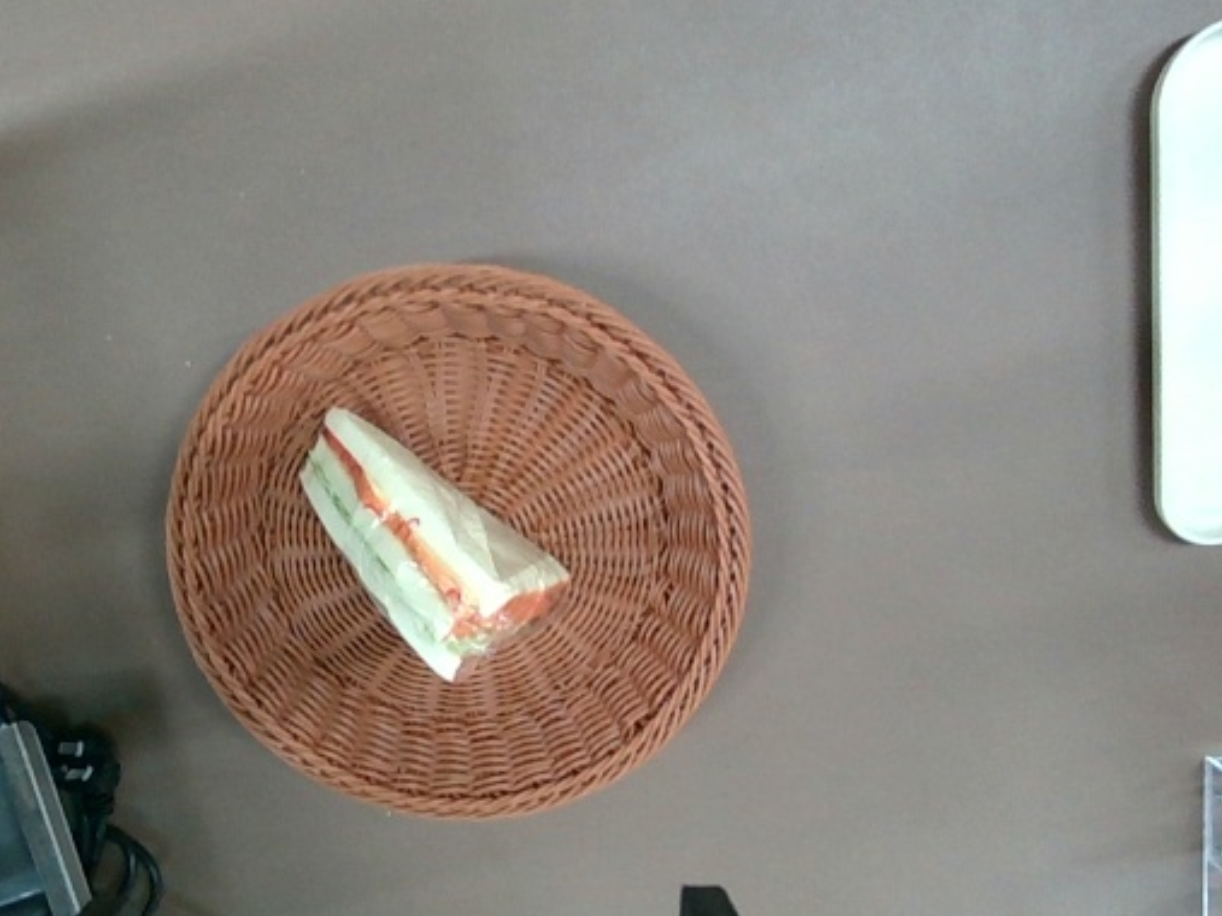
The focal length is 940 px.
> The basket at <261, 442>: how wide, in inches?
Approx. 11.6 in.
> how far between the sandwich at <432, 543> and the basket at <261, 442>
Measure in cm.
Approx. 11.1 cm.
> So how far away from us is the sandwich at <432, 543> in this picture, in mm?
Approx. 440 mm.
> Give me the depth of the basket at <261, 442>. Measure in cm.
Approx. 47.6 cm.
